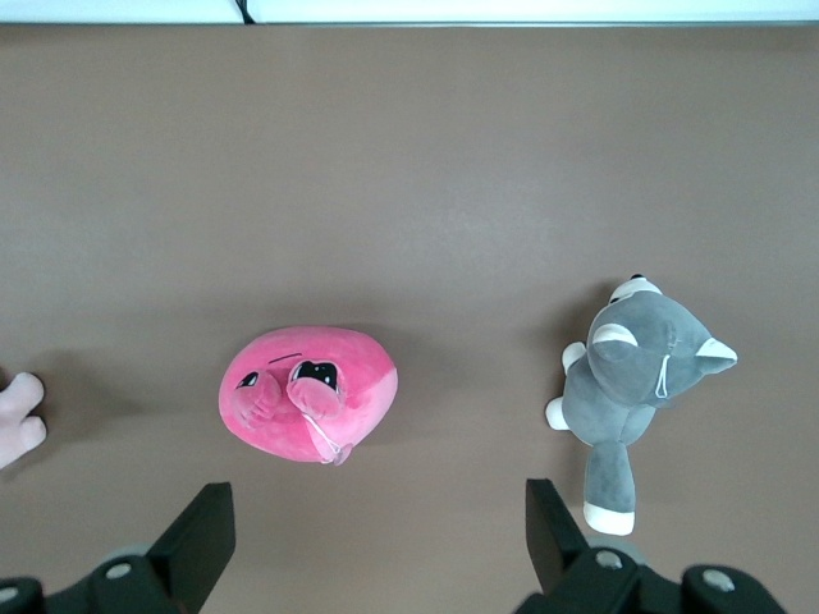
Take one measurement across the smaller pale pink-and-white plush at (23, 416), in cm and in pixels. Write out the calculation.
Real span ≈ 9.8 cm
Opposite edges: (23, 372), (23, 454)
Span in pixels = 454 − 372 = 82 px
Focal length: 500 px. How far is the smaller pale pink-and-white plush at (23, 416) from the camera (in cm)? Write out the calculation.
Depth = focal length × real span / span in pixels = 500 × 9.8 / 82 = 59.8 cm
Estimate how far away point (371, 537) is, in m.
0.635
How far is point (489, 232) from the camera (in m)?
0.600
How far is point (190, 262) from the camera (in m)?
0.598
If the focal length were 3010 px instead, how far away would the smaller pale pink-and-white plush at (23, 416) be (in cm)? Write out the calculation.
Depth = focal length × real span / span in pixels = 3010 × 9.8 / 82 = 359.7 cm
